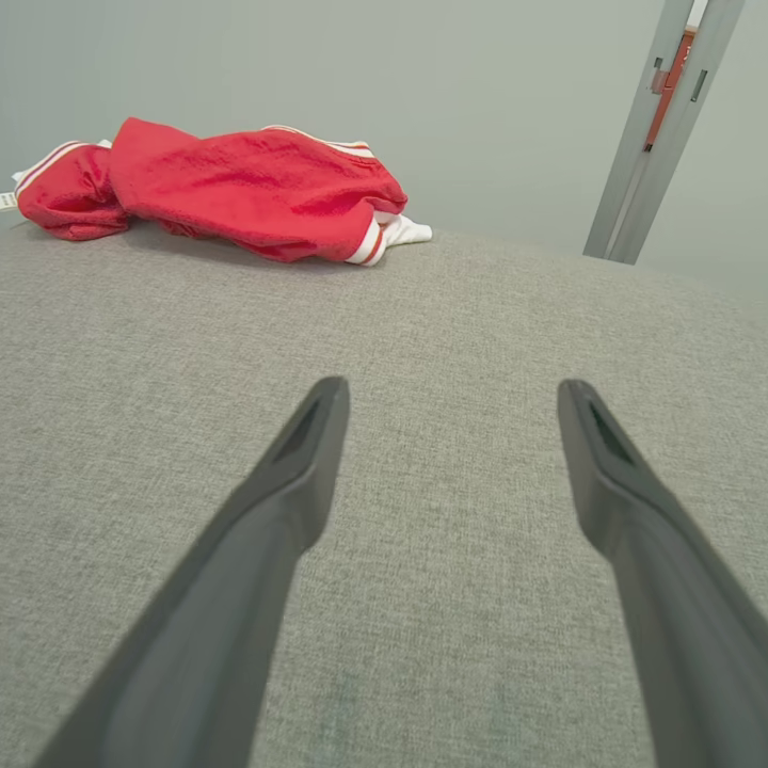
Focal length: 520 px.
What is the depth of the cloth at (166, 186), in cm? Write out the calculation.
Actual size ≈ 26.7 cm
Endpoints: (17, 178), (407, 200)
Size in pixels = √((407 - 17)² + (200 - 178)²) = 391 px
Distance from the camera = focal length · actual size / size in pixels = 520 · 26.7 / 391 = 35.5 cm
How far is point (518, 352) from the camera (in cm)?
29.4
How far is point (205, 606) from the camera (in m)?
0.062
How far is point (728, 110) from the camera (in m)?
0.626
